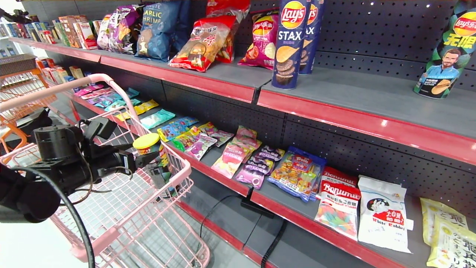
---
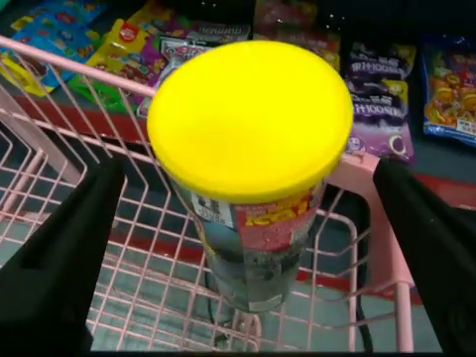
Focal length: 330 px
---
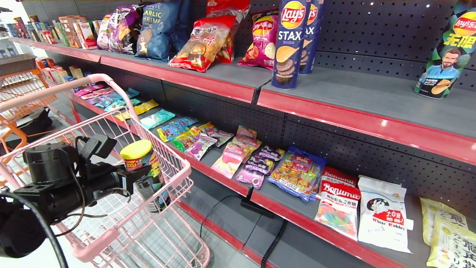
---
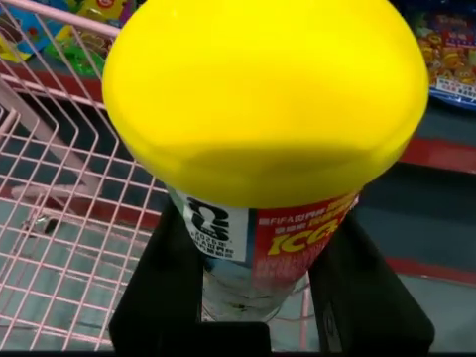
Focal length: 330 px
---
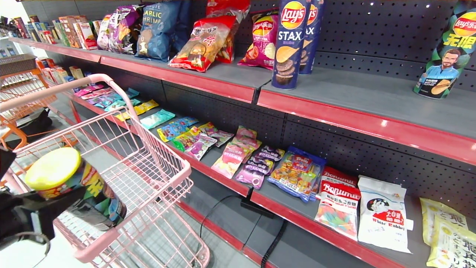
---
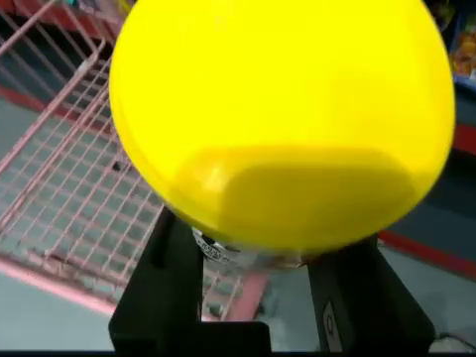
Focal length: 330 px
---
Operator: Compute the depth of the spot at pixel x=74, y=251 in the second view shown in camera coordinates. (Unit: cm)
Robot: ~8.1cm
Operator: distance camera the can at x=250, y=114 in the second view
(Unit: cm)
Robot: ~10.3cm
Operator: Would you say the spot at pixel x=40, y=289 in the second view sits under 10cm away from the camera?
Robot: yes
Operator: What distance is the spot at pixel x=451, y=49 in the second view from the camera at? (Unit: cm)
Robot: ~55.2cm
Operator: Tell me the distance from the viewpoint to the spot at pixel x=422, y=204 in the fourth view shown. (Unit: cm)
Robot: ~85.9cm
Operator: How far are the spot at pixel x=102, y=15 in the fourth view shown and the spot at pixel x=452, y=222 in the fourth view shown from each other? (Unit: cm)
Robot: ~91.8cm
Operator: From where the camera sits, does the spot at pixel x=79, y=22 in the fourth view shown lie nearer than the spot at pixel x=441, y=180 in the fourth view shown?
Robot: yes
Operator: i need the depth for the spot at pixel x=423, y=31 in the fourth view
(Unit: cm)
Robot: ~51.5cm
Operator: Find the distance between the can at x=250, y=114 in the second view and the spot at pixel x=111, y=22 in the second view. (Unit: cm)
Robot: ~56.5cm
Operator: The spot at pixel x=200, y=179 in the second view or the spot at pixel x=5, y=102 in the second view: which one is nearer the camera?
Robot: the spot at pixel x=200, y=179 in the second view
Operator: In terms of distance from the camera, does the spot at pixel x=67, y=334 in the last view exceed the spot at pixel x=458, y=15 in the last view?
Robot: yes
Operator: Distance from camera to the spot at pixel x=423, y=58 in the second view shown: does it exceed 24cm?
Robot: yes
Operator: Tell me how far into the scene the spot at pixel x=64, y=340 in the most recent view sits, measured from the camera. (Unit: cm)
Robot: ~82.9cm
